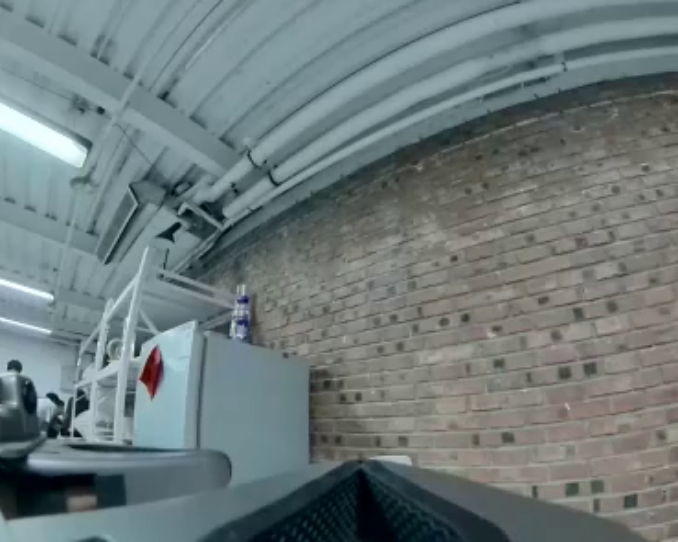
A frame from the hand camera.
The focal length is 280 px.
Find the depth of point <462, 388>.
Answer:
81.0 centimeters, roughly.
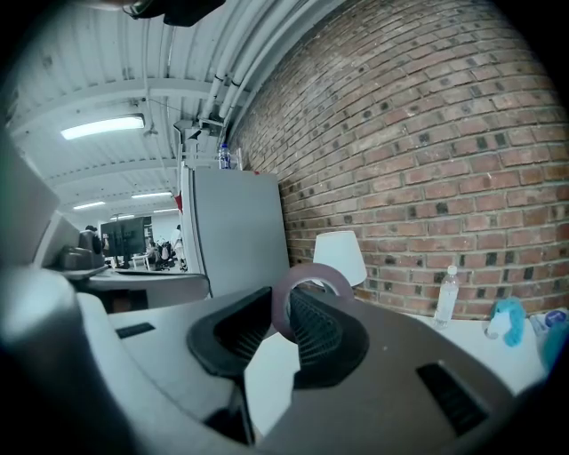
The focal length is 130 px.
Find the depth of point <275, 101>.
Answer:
84.5 centimeters, roughly.
